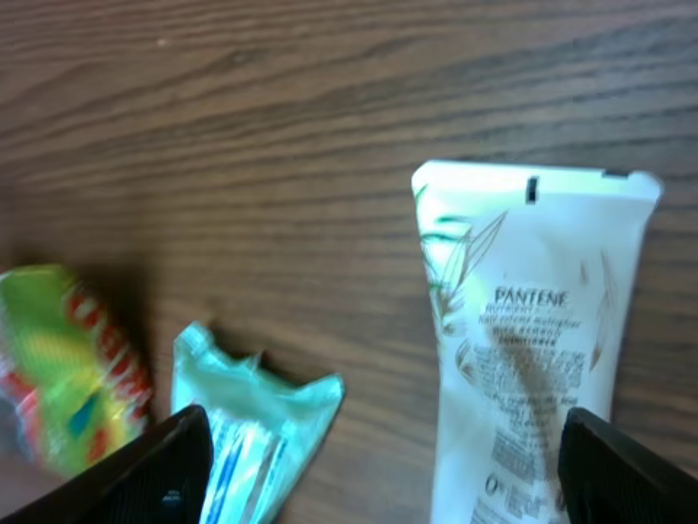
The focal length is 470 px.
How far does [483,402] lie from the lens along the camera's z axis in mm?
149

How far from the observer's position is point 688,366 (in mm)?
147

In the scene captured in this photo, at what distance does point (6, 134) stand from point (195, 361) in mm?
192

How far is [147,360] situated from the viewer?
0.857ft

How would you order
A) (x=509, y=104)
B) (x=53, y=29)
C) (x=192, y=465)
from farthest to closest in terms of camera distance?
(x=53, y=29) → (x=509, y=104) → (x=192, y=465)

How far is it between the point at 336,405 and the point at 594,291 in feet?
0.39

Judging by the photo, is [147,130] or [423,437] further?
[147,130]

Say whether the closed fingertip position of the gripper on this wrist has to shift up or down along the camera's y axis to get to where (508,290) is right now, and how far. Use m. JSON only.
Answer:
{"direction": "up", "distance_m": 0.026}

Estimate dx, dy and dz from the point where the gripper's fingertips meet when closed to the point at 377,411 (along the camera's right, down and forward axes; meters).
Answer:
(0.006, 0.030, 0.108)

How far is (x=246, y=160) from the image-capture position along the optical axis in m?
0.21

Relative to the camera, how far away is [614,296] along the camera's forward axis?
13.4 centimetres

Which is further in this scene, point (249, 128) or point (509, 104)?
point (249, 128)

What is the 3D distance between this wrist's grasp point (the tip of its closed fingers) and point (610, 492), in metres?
0.04

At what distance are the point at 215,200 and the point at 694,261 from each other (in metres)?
0.19

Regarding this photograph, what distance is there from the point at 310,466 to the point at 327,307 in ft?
0.26

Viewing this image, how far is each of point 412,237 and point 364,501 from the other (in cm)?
12.2

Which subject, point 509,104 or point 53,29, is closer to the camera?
point 509,104

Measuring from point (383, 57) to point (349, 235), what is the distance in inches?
2.77

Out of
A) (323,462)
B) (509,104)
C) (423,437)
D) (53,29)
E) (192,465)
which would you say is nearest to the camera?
(192,465)

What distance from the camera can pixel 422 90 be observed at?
0.17 meters

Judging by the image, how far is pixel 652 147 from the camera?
0.470ft

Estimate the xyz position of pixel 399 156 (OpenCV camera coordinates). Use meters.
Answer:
(0.020, -0.041, 0.182)

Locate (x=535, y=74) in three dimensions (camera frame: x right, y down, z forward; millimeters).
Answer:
(64, -64, 156)

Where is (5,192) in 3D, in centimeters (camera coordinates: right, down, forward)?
(-20.6, -4.2, 29.6)

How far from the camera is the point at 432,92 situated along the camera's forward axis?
0.17 meters

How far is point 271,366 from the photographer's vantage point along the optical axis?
8.83 inches

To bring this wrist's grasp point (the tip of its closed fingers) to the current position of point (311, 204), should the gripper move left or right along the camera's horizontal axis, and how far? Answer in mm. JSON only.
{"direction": "left", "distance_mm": 22}
